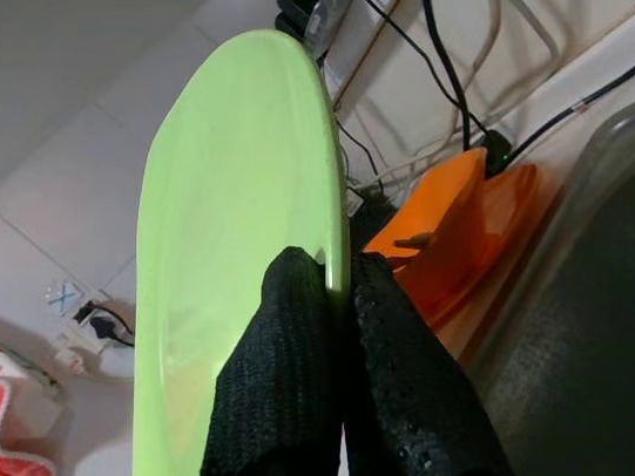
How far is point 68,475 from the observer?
36.02 inches

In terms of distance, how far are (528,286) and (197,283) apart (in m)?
0.214

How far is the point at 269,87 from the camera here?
0.142 meters

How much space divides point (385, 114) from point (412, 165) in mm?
86

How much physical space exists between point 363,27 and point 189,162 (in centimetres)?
38.8

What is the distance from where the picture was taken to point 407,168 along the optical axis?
70.0 cm

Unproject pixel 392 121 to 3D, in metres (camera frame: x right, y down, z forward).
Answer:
(0.103, -0.161, 0.658)

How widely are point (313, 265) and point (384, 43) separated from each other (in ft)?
1.685

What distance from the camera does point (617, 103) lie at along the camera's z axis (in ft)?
1.215

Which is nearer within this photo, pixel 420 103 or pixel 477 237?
pixel 477 237

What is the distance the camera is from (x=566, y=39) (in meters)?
0.419

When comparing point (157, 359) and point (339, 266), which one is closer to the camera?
point (339, 266)

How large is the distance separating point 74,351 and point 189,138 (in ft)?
2.841

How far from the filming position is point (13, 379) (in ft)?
2.826

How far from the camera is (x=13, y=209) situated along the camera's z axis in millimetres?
898

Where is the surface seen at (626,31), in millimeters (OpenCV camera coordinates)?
(241, -162, 375)

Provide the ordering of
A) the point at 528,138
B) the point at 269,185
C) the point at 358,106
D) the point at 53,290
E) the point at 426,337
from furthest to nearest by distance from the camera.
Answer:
the point at 53,290 > the point at 358,106 > the point at 528,138 > the point at 269,185 > the point at 426,337

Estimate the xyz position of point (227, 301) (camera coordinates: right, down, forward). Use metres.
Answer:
(-0.034, 0.024, 0.174)

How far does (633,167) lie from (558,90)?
176 mm

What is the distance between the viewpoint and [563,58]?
0.435 metres

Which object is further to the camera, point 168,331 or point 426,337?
point 168,331

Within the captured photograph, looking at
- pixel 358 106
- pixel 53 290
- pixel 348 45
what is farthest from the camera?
pixel 53 290

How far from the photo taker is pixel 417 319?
7.3 centimetres
